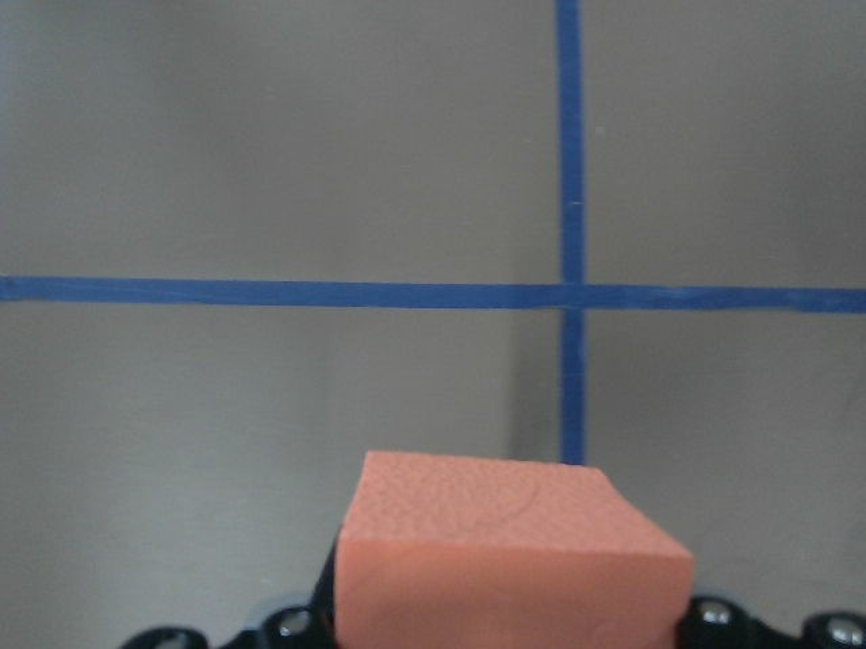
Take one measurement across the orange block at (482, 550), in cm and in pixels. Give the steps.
True span ≈ 6.0 cm
Edge pixels: (337, 550), (685, 550)
Apparent span = 685 − 337 = 348 px
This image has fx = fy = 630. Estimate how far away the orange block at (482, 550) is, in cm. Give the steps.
Distance = focal length × true span / apparent span = 630 × 6.0 / 348 = 10.9 cm
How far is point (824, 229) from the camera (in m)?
0.25
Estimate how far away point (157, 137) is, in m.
0.26
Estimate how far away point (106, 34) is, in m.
0.26
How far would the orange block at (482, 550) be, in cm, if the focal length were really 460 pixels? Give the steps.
Distance = focal length × true span / apparent span = 460 × 6.0 / 348 = 7.9 cm
